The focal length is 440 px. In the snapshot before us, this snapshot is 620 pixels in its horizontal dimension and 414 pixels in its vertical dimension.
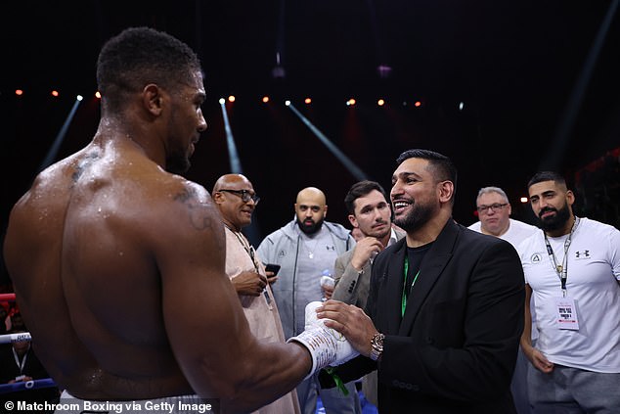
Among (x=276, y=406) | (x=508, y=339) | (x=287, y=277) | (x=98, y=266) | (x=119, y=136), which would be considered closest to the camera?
(x=98, y=266)

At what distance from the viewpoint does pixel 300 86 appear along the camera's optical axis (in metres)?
9.21

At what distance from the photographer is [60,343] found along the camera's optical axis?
1.01 m

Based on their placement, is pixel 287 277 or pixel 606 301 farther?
pixel 287 277

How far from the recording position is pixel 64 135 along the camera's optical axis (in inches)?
347

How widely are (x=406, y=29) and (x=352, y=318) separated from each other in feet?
22.6

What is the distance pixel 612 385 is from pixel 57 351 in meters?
2.63

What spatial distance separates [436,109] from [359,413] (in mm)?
8392

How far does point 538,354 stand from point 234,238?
194cm

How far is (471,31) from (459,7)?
0.73m

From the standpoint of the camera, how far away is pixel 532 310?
2.86 metres

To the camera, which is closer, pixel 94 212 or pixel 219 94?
pixel 94 212

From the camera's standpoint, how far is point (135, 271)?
91 cm

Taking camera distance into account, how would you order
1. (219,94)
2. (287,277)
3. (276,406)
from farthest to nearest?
(219,94) → (287,277) → (276,406)

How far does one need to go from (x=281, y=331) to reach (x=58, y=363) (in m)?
1.49

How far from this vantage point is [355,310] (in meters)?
1.46

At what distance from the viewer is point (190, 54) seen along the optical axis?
3.95 ft

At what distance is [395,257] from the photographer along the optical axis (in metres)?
1.84

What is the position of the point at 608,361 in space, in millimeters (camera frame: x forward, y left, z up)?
(2383, -1623, -839)

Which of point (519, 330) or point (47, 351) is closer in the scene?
point (47, 351)

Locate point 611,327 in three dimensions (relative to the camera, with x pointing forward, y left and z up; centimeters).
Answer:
(243, -167, -67)

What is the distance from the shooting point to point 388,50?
7.91 metres

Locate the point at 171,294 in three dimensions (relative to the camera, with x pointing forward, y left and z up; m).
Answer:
(0.91, 0.29, -0.18)
